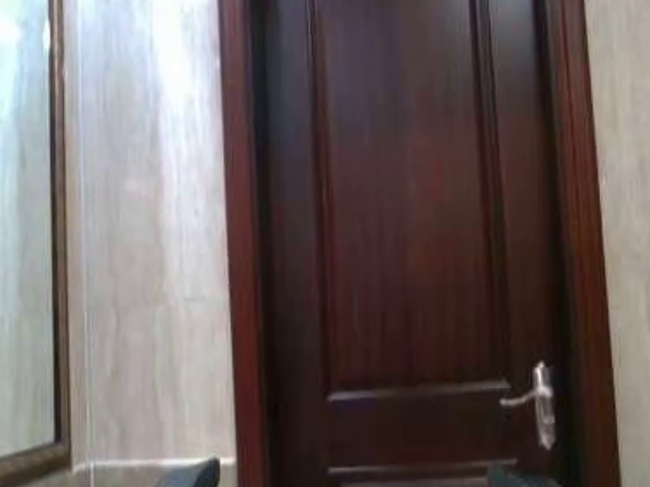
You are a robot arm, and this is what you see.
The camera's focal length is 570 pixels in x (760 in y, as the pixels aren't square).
1. Is the spot at [273, 380] more distant from the camera than 0.87 metres?
yes
2. In this image, is the spot at [149, 186] over 2.7 metres away from the camera?
no
3. Find the real distance, not the image one, between the spot at [643, 125] and the spot at [4, 260]. Report lengths in metres.
1.51 metres
